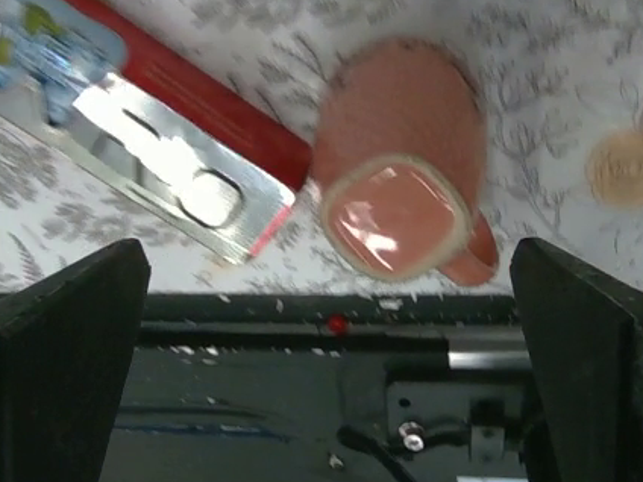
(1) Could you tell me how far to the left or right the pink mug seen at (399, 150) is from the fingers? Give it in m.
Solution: Right 0.020 meters
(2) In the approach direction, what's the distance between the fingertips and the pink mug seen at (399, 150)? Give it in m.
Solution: 0.043 meters
